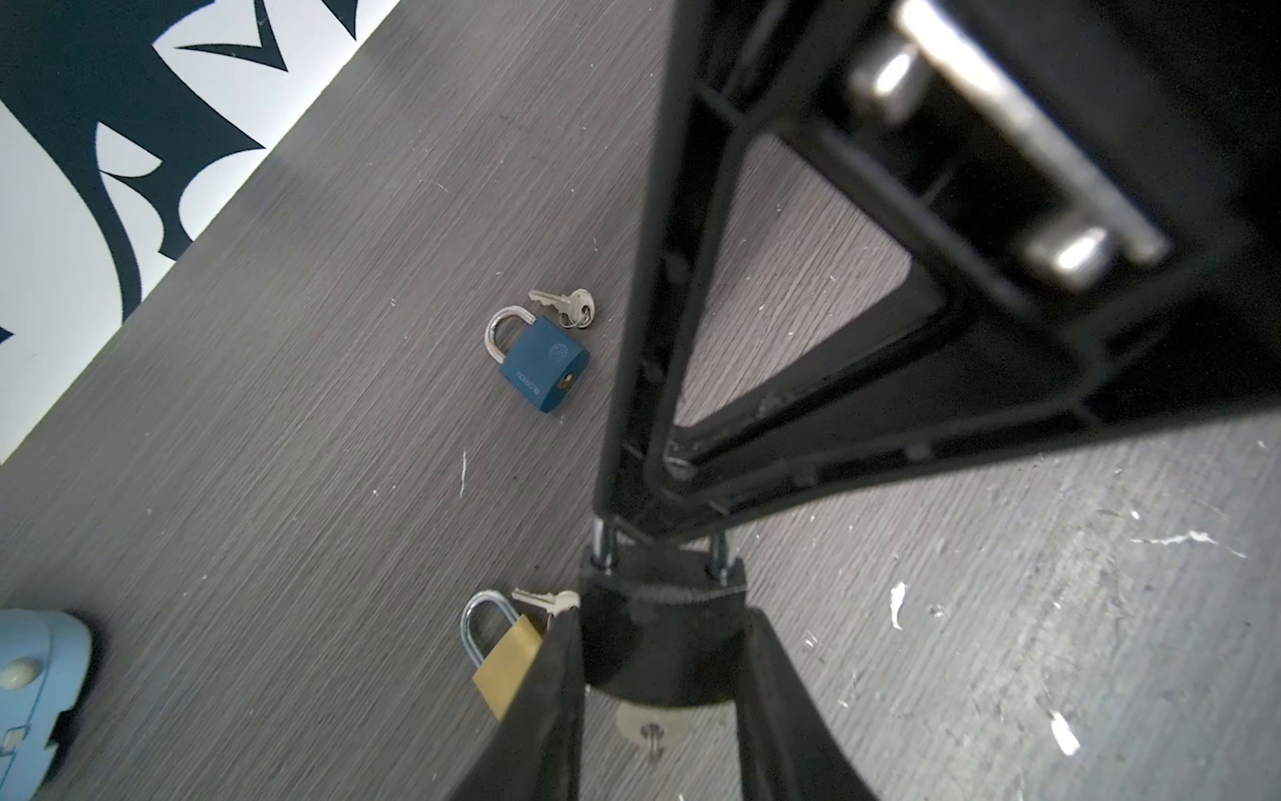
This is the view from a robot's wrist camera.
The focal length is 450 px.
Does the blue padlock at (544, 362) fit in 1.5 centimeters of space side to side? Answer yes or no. no
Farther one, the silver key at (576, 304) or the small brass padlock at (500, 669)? silver key
